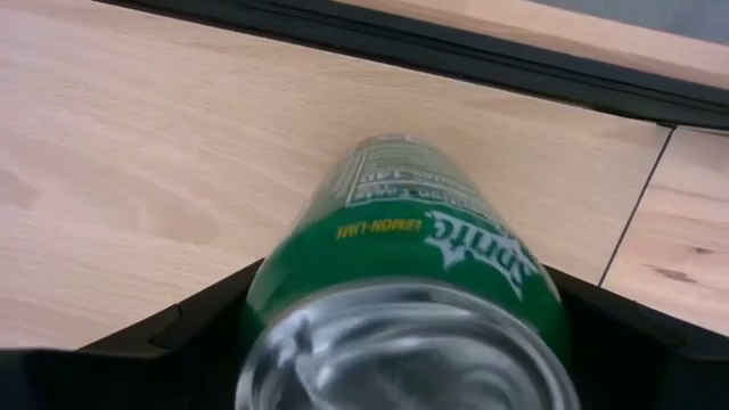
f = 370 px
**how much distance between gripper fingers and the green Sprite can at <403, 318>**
Around 2.0 in

